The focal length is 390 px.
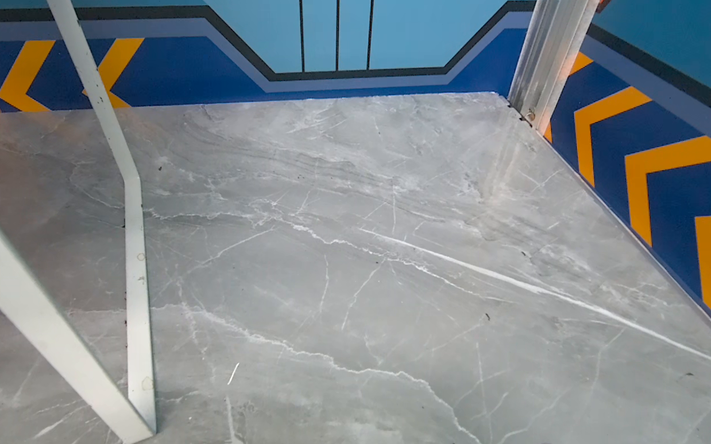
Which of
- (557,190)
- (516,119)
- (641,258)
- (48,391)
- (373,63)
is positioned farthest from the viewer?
(373,63)

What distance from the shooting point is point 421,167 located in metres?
0.34

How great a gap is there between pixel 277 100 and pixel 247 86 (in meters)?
0.04

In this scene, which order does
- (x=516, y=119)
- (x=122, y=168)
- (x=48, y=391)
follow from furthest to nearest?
(x=516, y=119), (x=122, y=168), (x=48, y=391)

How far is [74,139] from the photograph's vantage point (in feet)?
1.15

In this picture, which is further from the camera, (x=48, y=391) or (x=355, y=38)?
(x=355, y=38)

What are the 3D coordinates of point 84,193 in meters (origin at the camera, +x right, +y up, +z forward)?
(-0.213, 0.021, 0.296)

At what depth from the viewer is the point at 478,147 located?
1.224 feet

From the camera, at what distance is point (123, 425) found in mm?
155

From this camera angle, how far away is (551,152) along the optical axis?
373 mm

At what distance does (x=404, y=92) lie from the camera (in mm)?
476

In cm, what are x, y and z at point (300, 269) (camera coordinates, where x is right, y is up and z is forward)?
(-3.7, -3.0, 25.2)

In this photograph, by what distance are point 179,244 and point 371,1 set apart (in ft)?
0.99

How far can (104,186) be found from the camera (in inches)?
11.95

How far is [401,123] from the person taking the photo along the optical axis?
0.40 metres

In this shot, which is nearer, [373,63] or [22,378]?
[22,378]

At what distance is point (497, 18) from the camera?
44.5cm

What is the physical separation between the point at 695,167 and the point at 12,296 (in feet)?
1.38

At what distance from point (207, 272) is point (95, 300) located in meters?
0.07

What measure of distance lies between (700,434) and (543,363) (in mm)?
74

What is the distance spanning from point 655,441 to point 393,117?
315mm

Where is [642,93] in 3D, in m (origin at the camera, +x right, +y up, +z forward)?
(0.252, 0.104, 0.358)

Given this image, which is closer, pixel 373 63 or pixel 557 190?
pixel 557 190
